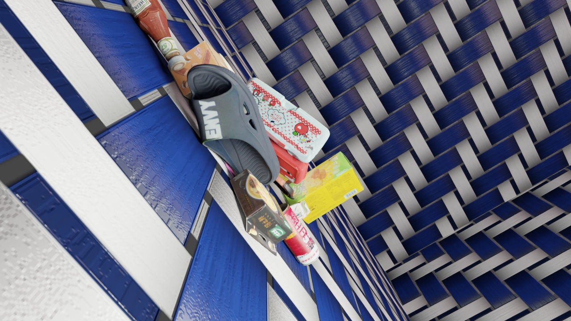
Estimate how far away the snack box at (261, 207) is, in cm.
75.7
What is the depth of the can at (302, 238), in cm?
87.2
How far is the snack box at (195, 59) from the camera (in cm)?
84.9
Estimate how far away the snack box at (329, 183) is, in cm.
121.5
